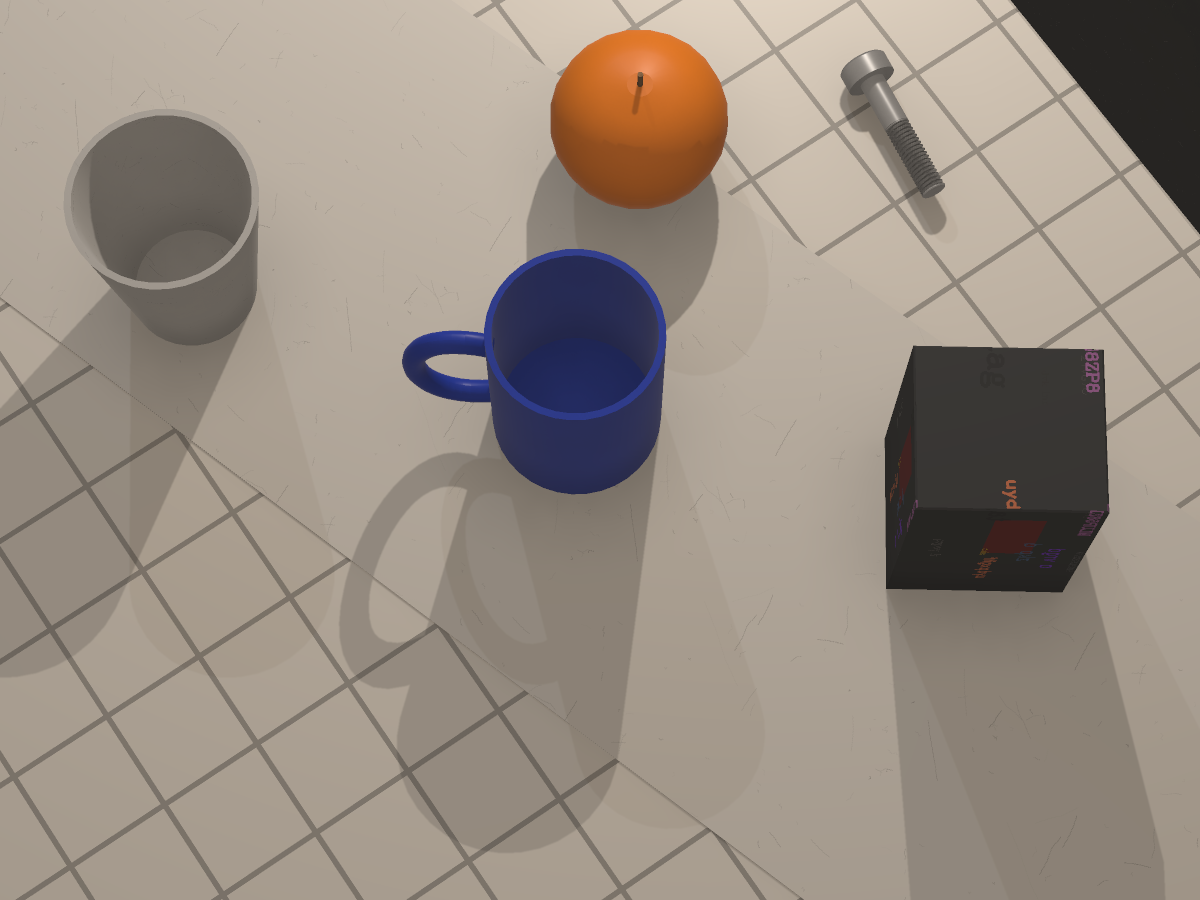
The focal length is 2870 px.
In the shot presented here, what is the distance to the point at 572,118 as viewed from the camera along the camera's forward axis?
125.4cm

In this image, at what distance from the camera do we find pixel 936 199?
1308mm

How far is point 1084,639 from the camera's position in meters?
1.245

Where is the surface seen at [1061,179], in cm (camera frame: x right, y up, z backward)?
(21.1, 12.3, -131.1)

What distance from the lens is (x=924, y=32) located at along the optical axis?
52.51 inches

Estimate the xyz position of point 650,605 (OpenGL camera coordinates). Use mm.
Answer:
(22, -68, -1249)

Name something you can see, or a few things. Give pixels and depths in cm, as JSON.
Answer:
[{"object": "mug", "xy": [563, 362], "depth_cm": 127.9}, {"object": "box", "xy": [995, 468], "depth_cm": 114.0}]

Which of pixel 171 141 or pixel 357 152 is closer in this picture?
pixel 171 141

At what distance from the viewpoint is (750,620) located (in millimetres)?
1247

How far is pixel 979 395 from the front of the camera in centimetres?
114.9

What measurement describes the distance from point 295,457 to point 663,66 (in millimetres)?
236

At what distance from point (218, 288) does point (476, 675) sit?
19.9 cm

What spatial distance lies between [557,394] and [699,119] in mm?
137

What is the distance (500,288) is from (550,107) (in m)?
0.127

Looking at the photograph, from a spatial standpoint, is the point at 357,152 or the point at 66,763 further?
the point at 357,152

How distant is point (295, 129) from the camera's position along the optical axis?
131.8cm

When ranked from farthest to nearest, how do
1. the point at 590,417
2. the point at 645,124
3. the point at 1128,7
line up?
the point at 1128,7 > the point at 645,124 > the point at 590,417

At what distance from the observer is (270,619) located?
1248 mm
